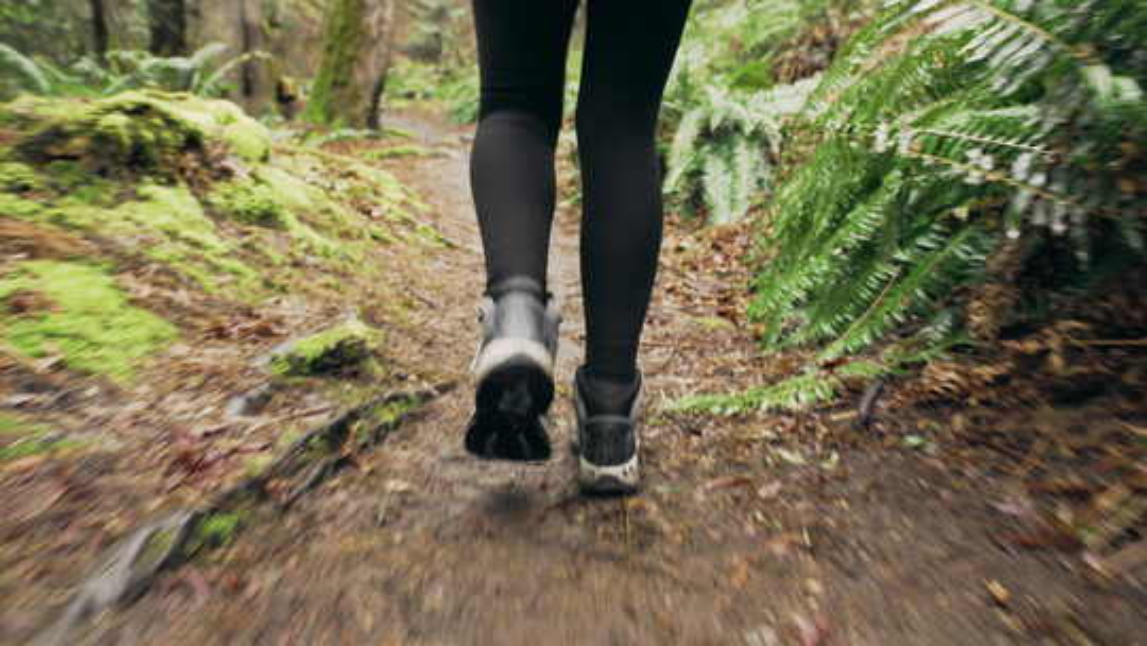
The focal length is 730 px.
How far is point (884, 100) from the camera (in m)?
1.356
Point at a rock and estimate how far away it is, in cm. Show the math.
Location: (330, 351)
Edges: (270, 364), (379, 338)
Apparent span = √((379 - 270)² + (364 - 338)²) = 112 px
Actual span ≈ 19.2 cm
Depth = focal length · actual span / apparent span = 730 · 19.2 / 112 = 125.1 cm
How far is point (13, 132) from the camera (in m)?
1.546
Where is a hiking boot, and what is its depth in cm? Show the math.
Location: (515, 372)
Edges: (506, 457), (523, 279)
Apparent span = √((523 - 506)² + (457 - 279)²) = 179 px
Actual span ≈ 21.9 cm
Depth = focal length · actual span / apparent span = 730 · 21.9 / 179 = 89.3 cm
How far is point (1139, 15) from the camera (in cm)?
98.9
